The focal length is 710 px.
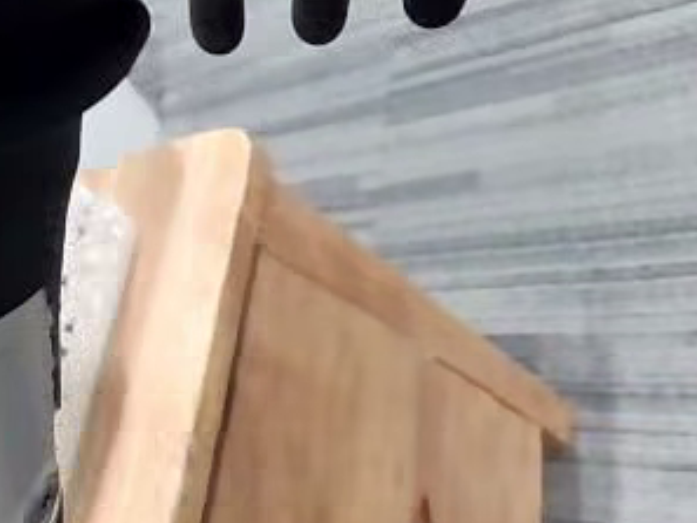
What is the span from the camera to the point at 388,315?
370 millimetres

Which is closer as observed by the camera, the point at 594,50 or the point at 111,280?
the point at 111,280

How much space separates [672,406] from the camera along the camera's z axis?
617 millimetres

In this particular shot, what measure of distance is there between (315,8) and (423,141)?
2.179ft

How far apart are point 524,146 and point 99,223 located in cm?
58.1

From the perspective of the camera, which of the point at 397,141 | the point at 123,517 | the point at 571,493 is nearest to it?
the point at 123,517

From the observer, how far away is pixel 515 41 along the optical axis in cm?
83.1

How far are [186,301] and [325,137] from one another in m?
0.671

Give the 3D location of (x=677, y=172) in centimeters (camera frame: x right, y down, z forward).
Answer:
(29.3, -8.3, 68.4)

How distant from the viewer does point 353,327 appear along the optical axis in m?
0.343

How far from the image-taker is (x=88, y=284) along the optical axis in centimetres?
26.6

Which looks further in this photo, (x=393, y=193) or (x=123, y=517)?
(x=393, y=193)

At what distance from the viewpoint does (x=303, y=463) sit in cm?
31.3

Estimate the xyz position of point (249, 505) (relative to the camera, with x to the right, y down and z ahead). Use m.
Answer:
(-0.039, 0.095, 0.284)

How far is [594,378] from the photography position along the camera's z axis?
0.648 meters

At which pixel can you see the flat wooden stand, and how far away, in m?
(315,500), 0.322 m

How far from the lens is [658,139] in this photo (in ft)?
2.305
